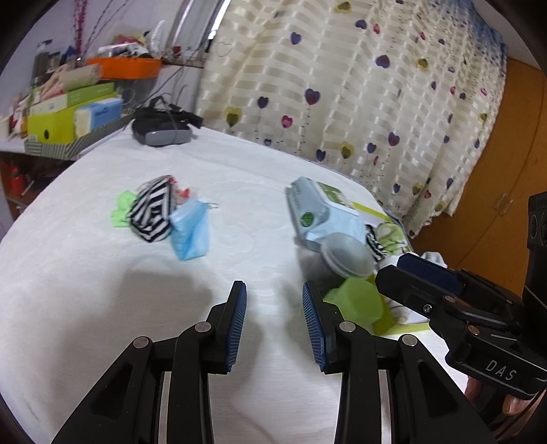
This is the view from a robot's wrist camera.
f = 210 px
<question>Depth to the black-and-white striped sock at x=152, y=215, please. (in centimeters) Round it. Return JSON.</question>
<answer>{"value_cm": 20}</answer>
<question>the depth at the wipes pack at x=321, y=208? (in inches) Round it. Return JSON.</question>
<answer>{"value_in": 11}</answer>
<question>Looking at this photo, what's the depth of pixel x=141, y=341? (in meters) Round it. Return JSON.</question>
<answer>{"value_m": 0.06}</answer>
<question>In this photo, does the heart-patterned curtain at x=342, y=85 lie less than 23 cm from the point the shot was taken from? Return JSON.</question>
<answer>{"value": false}</answer>
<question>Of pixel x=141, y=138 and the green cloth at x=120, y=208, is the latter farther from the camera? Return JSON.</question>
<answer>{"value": false}</answer>
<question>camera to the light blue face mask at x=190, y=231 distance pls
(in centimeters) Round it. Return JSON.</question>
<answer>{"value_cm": 20}</answer>
